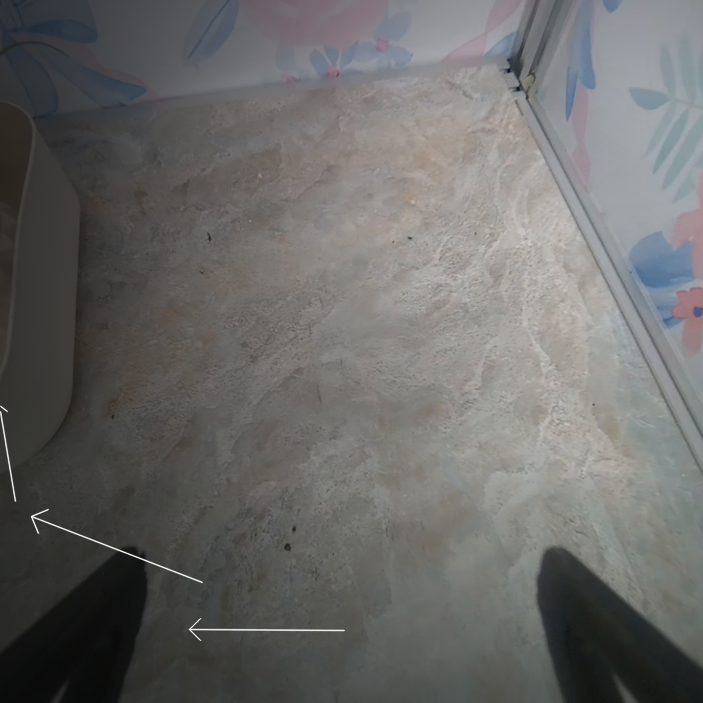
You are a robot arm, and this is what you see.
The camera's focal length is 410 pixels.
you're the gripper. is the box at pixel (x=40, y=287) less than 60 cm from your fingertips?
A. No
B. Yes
B
